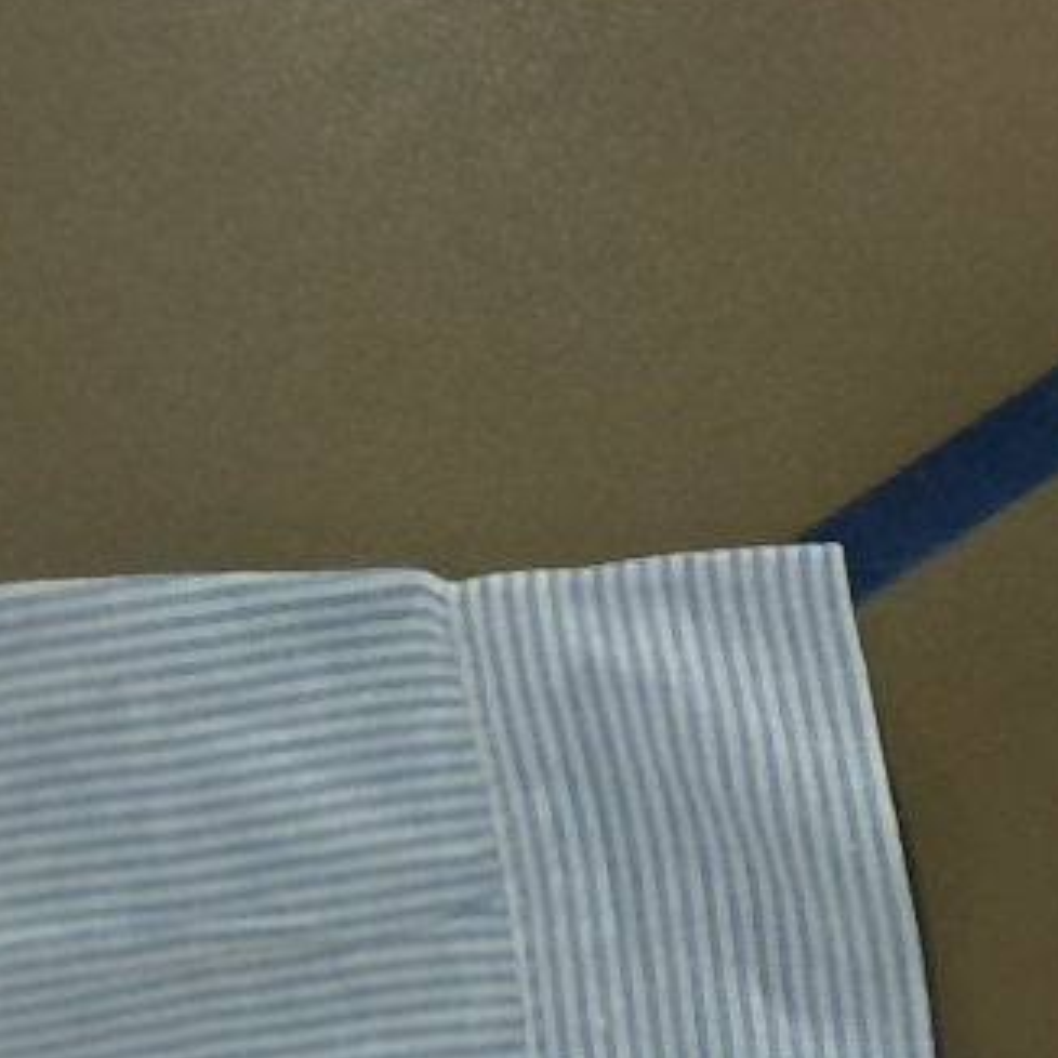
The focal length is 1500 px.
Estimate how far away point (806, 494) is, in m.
0.169
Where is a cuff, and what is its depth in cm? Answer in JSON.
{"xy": [689, 936], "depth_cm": 16.7}
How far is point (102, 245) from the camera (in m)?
0.176
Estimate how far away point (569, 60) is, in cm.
17.2
